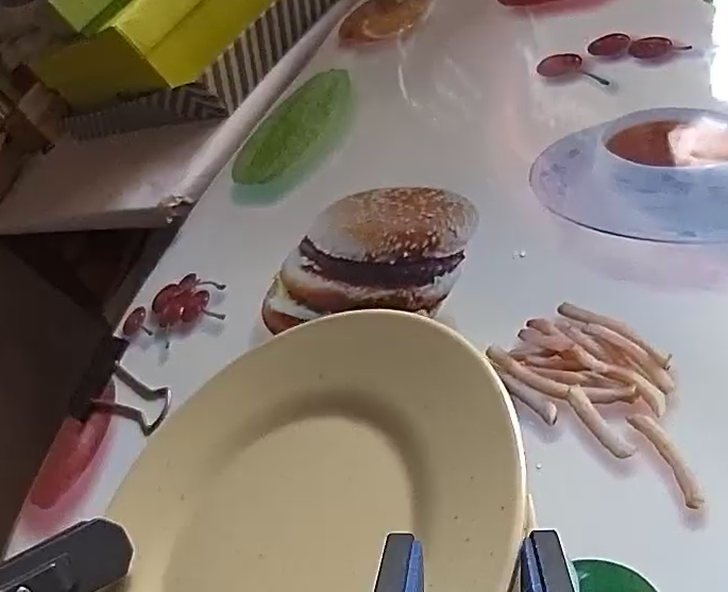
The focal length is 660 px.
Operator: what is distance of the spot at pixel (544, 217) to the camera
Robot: Close to 22.5 cm.
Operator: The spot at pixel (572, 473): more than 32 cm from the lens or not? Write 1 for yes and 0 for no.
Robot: 0
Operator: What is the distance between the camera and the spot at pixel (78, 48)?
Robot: 47.8 cm from the camera.
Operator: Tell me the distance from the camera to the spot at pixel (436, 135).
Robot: About 29.0 cm.
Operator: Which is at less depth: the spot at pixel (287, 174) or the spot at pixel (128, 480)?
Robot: the spot at pixel (128, 480)
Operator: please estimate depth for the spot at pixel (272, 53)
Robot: Its depth is about 45.4 cm.
